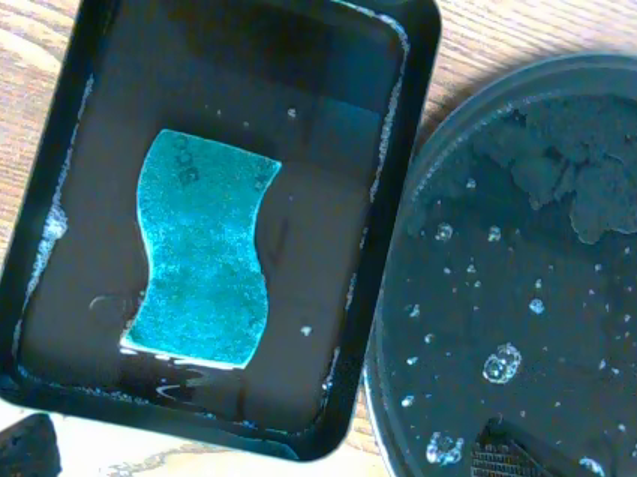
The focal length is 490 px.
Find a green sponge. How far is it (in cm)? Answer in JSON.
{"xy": [204, 246], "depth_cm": 27.2}
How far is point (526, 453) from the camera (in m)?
0.078
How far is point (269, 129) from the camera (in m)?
0.289
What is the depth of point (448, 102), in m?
0.316
